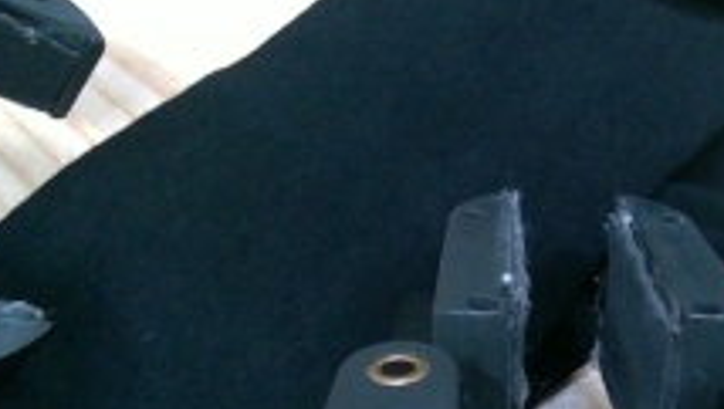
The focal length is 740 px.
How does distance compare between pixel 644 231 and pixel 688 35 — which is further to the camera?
pixel 688 35

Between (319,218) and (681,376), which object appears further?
(319,218)

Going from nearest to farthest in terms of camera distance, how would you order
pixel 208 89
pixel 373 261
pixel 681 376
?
pixel 681 376 < pixel 373 261 < pixel 208 89

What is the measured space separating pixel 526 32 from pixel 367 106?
0.033 metres

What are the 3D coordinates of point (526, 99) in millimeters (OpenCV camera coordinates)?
(28, -18, 124)

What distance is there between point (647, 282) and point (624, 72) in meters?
0.059

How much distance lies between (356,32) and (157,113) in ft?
0.125

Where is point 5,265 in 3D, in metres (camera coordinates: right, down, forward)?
(-0.049, 0.009, 0.115)

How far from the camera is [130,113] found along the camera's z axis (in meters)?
0.163

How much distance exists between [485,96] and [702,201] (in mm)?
41

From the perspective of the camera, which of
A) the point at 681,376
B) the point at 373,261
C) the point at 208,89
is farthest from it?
the point at 208,89

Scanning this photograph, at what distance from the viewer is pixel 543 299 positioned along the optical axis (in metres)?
0.101

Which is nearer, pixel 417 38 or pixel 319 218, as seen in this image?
pixel 319 218

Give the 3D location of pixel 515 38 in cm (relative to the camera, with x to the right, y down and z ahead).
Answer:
(2.8, -3.0, 13.3)

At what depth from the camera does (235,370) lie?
10.5cm

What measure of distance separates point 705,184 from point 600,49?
32 millimetres

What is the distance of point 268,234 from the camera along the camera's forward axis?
0.374ft

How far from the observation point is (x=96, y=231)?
0.115 metres

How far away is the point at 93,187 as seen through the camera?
11.9 centimetres

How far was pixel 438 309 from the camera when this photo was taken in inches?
2.84

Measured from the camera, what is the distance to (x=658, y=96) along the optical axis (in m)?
0.118

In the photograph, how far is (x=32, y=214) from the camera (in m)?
0.117

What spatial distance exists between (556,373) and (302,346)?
0.035 meters
